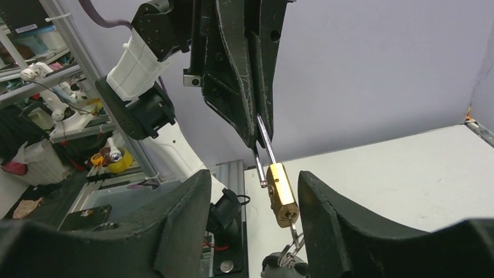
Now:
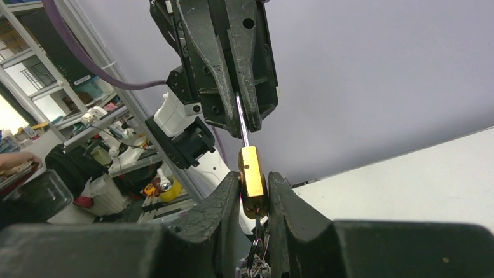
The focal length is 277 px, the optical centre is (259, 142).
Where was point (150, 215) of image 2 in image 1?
[96, 185]
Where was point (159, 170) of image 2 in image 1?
[110, 139]
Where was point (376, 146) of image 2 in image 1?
[329, 137]
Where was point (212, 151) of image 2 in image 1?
[172, 122]
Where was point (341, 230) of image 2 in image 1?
on the gripper
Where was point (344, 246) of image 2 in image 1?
on the gripper
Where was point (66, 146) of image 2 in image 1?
[0, 101]
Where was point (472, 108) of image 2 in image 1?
[416, 112]
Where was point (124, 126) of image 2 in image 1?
[73, 87]
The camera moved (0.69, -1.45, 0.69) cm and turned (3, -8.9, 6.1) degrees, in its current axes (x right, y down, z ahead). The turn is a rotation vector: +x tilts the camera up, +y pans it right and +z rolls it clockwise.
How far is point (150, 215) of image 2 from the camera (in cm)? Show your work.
In image 1: (96, 185)
Lens distortion: small
Without the rotation = (96, 185) rotated by (-3, 8.9, -6.1) degrees = (154, 210)
Shift in y = 210 − 215 = -5 px, too small to triangulate
Depth by eye ≈ 103.2 cm
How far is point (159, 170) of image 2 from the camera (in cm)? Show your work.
In image 1: (110, 139)
Lens distortion: small
Without the rotation = (110, 139) rotated by (-3, 8.9, -6.1) degrees = (162, 166)
Shift in y = 166 − 170 = -4 px, too small to triangulate
Depth by eye ≈ 108.8 cm
